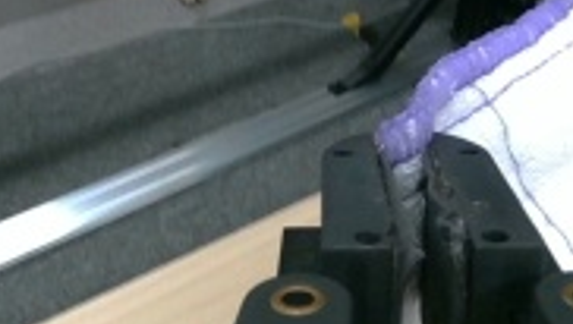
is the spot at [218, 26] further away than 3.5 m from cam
No
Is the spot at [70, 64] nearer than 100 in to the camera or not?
Yes
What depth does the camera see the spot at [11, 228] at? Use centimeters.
116
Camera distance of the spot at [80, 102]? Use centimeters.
139
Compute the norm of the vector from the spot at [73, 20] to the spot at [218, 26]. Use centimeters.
33
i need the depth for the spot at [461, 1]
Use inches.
55
